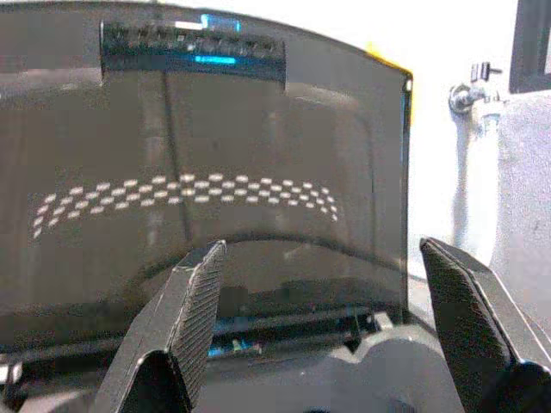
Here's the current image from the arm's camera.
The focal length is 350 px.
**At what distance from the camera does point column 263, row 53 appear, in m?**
0.305

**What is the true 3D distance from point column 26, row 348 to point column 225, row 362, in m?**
0.166

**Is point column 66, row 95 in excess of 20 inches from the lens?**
Nope.

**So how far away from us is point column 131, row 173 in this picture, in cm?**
29.7

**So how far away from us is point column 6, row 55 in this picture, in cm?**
24.3

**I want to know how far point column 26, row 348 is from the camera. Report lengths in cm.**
28.5

